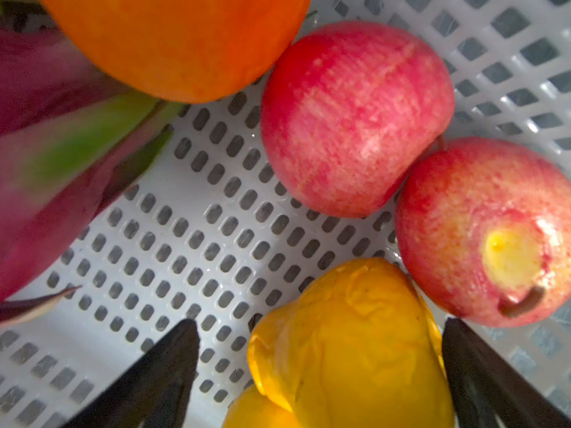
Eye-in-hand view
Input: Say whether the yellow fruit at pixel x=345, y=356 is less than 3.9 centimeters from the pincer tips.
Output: Yes
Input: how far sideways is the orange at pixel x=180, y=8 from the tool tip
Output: 1.0 inches left
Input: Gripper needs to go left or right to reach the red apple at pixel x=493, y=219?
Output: Right
